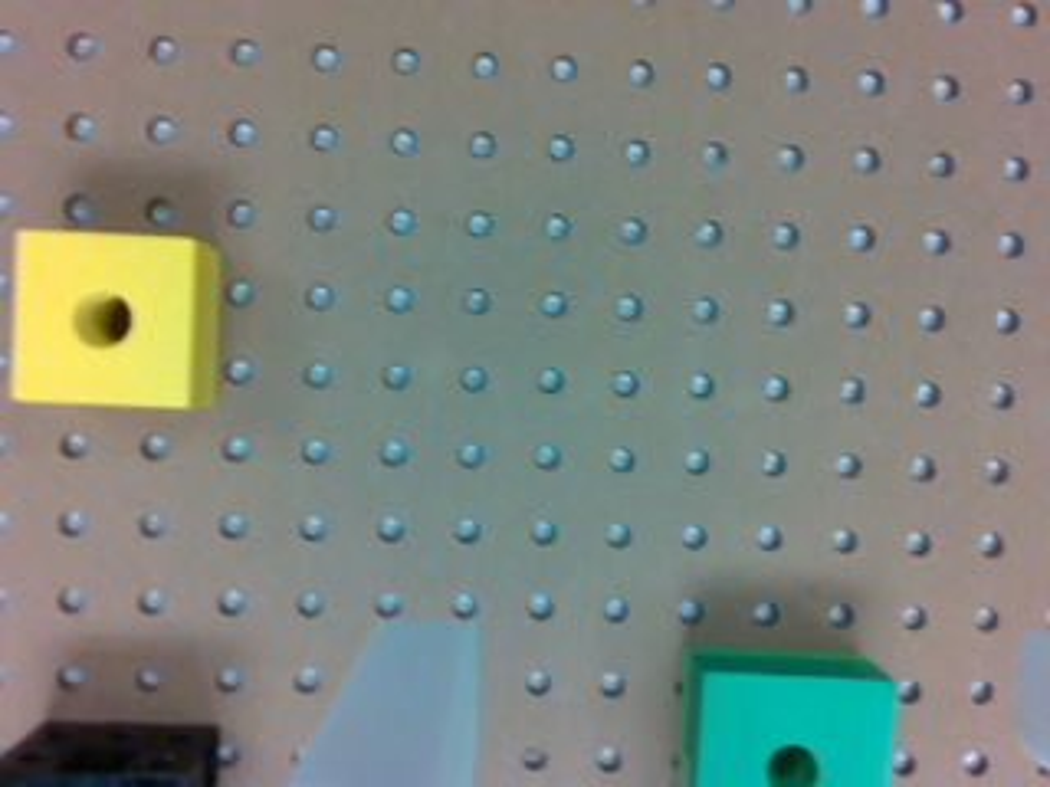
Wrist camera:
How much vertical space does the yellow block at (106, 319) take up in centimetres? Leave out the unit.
3.1
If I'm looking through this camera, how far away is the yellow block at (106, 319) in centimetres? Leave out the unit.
31.0
